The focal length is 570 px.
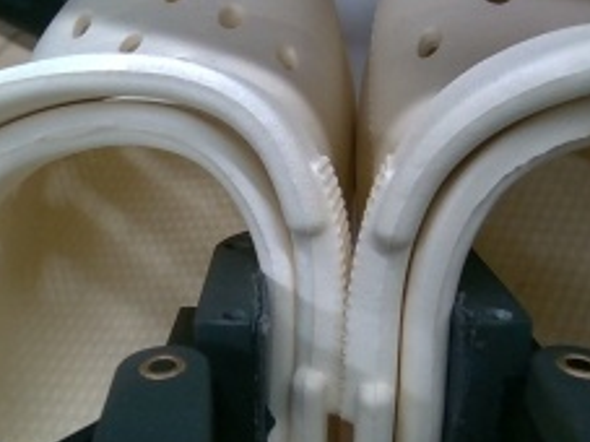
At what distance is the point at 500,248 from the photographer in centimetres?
16.1

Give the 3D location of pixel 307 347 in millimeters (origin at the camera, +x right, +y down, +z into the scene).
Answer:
(2, 20, 91)

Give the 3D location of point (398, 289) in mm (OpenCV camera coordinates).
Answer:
(15, 10, 84)

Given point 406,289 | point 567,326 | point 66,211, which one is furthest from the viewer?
point 66,211

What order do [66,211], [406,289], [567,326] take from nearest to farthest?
[406,289]
[567,326]
[66,211]

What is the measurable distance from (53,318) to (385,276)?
12.9 centimetres

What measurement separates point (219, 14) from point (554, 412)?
0.105m

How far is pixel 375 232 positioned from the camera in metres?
0.082

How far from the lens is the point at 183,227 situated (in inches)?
6.90

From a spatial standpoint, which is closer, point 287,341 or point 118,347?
point 287,341

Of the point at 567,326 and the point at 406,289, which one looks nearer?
the point at 406,289

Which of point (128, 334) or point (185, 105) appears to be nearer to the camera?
point (185, 105)

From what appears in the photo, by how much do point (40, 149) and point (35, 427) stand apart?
0.106 meters

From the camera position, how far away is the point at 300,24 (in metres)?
0.137

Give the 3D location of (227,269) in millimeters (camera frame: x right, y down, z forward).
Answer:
(-11, 8, 95)

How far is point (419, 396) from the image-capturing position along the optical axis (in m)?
0.084

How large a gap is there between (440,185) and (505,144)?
1.0cm

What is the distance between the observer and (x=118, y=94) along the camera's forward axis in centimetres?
9.0

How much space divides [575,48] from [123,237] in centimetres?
14.2

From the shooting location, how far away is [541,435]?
0.068 meters

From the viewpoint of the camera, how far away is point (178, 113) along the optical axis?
9.2 cm

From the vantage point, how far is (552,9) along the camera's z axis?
0.111 metres

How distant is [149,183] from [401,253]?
0.111 meters
